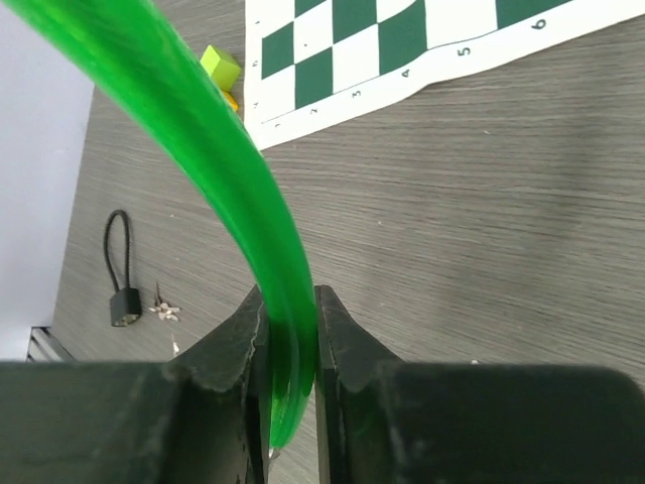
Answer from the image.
> what's the gap in depth from the surface at (x=450, y=397) to the surface at (x=435, y=273)
Answer in cm. Answer in JSON.
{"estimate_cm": 21}
> Can you tell if the surface at (x=78, y=135) is more than 120 cm away from the camera? Answer in JSON.
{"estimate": false}
> Tell me the distance between the camera and the surface at (x=287, y=91). Answer in cm. Answer in JSON.
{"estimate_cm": 33}
> Give the depth of the small black padlock at (x=121, y=303) relative to the camera. Answer in cm. Answer in JSON.
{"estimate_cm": 44}
> Need to know how much deeper the surface at (x=112, y=141) is than the surface at (x=285, y=169). Answer in cm. Answer in JSON.
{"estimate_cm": 21}
> Quick one: depth of the surface at (x=333, y=108)? Answer in cm. Answer in JSON.
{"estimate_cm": 30}
> Between the small black padlock at (x=121, y=303) and the surface at (x=435, y=273), what's the distance? Answer in cm. Answer in JSON.
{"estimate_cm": 34}
> what is distance between the surface at (x=450, y=397) and the surface at (x=285, y=169)
Answer in cm. Answer in JSON.
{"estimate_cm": 30}
